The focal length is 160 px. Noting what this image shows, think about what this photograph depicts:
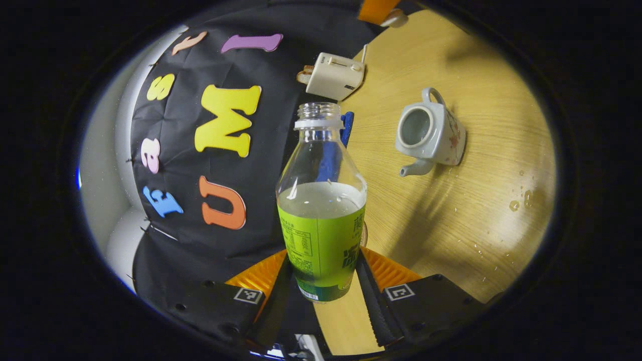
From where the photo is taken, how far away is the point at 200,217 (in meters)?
0.657

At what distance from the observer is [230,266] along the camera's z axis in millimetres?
727

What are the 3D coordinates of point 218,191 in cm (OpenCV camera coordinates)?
(-48.0, 4.1, 63.3)

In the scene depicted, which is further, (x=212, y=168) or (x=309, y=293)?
(x=212, y=168)

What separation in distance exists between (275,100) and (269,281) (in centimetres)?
67.8

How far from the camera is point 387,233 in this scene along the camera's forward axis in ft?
0.746

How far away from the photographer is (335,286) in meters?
0.110

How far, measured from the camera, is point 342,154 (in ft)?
0.321

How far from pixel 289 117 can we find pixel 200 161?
46.2 cm

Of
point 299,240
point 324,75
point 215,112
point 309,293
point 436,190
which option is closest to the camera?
point 299,240

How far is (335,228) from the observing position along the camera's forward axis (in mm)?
88

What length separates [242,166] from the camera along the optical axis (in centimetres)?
62.0

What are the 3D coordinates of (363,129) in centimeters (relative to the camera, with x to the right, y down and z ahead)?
(10.5, -15.8, 37.4)

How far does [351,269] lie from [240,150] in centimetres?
64.8

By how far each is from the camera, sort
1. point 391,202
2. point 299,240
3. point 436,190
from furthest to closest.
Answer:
point 391,202 > point 436,190 > point 299,240

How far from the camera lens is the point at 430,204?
16.3 centimetres

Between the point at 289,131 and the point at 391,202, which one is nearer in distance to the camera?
the point at 391,202

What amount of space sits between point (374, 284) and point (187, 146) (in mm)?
853

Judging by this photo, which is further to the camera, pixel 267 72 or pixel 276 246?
pixel 276 246

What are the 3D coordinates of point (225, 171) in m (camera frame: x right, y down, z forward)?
(-0.423, -0.063, 0.612)

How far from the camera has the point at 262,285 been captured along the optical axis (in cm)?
7.7

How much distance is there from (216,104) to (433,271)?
2.810 ft

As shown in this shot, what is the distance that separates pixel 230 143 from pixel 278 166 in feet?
0.778
